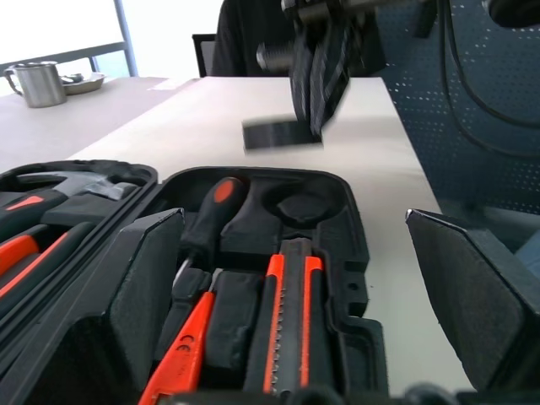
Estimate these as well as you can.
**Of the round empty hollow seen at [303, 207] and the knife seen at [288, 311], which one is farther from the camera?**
The round empty hollow lies farther out.

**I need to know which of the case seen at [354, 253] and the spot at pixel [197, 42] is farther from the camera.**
The spot at pixel [197, 42], I'd say.

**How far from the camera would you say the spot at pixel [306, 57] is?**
The camera is 21.5 cm from the spot at pixel [306, 57].

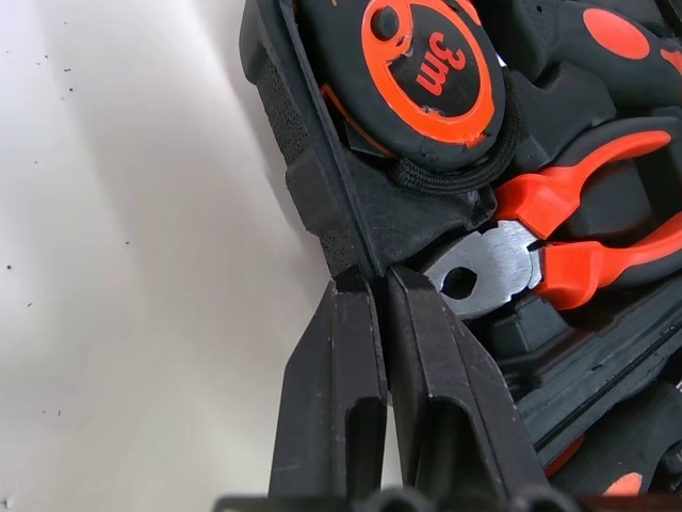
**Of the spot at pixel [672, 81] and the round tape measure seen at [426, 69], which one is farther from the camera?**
The spot at pixel [672, 81] lies farther out.

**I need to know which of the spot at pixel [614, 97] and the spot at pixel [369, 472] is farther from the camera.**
The spot at pixel [614, 97], I'd say.

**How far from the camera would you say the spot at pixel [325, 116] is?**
The camera is 9.2 cm from the spot at pixel [325, 116].

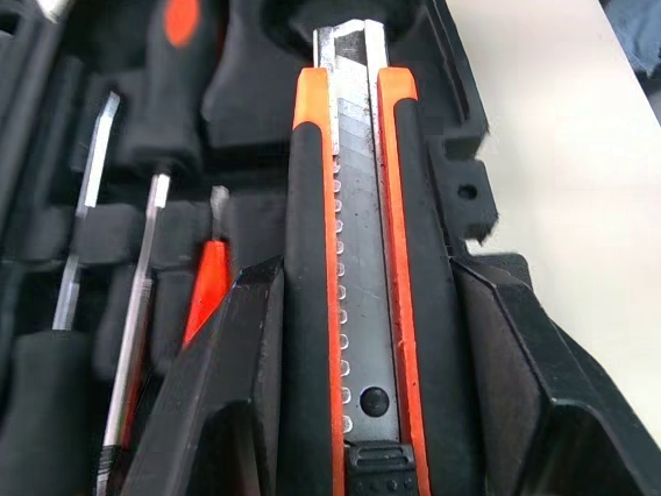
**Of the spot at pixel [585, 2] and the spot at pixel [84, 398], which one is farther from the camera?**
The spot at pixel [585, 2] lies farther out.

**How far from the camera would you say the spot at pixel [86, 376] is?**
The camera is 11.4 cm from the spot at pixel [86, 376].

